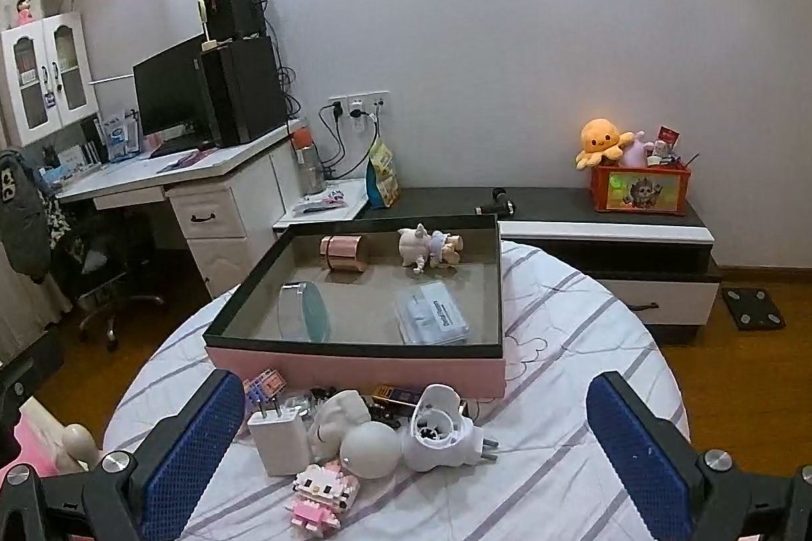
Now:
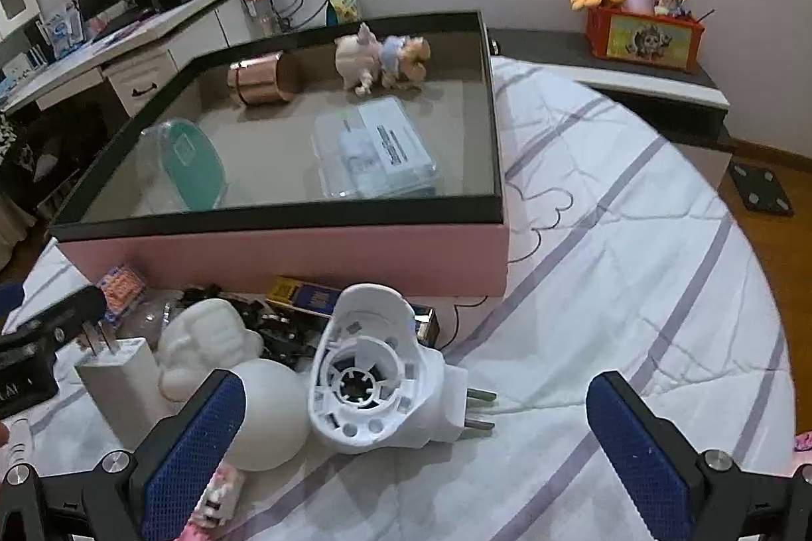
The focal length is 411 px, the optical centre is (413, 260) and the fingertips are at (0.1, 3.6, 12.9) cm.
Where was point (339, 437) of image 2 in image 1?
[419, 458]
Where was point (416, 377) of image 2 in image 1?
[458, 429]
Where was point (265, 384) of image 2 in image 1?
[378, 433]
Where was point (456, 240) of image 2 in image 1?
[478, 367]
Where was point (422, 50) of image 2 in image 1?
[458, 244]
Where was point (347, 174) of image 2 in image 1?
[415, 329]
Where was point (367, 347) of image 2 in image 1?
[435, 415]
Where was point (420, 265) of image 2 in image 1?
[459, 380]
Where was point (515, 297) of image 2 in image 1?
[509, 398]
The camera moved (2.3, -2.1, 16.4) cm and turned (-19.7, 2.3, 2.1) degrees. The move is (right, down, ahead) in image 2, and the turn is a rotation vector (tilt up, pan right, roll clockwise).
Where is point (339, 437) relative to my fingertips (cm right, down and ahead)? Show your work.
Match in image 1: (419, 458)
Lens distortion: too large to triangulate
Depth ≈ 11.3 cm
Right of the camera ≈ -2.2 cm
Down from the camera ≈ 5.3 cm
From the fingertips = (right, down, depth) - fingertips = (-2.2, 5.3, 11.3) - (0.1, 3.6, 12.9) = (-2.3, 1.7, -1.6) cm
Is that point where the fingertips would close? maybe
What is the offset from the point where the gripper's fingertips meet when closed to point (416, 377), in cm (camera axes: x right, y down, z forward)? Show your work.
Match in image 1: (458, 429)
Lens distortion: too large to triangulate
Depth ≈ 13.5 cm
Right of the camera ≈ 0.1 cm
Down from the camera ≈ 4.0 cm
From the fingertips = (right, down, depth) - fingertips = (0.1, 4.0, 13.5) - (0.1, 3.6, 12.9) = (0.0, 0.4, 0.6) cm
Is that point where the fingertips would close? yes
